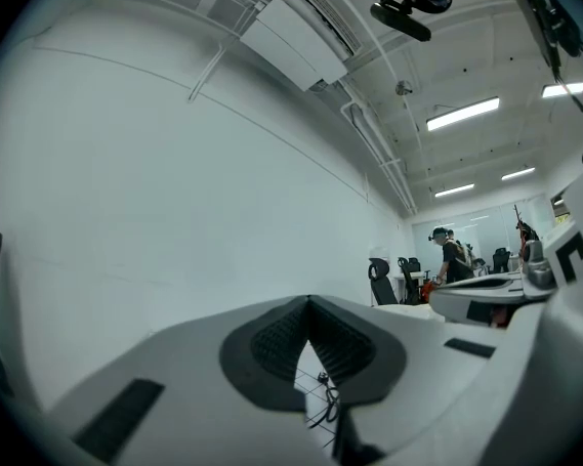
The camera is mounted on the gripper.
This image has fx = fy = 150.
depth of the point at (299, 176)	49.9 in
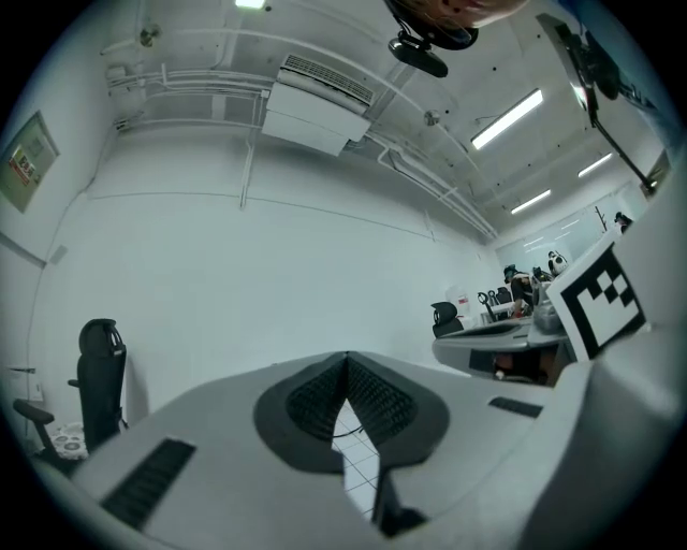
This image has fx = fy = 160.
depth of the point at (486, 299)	71.7 in
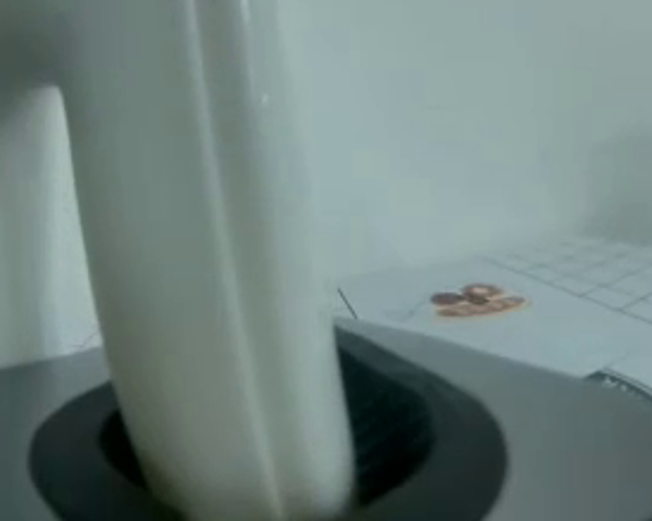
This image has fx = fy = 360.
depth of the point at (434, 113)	24.8 in
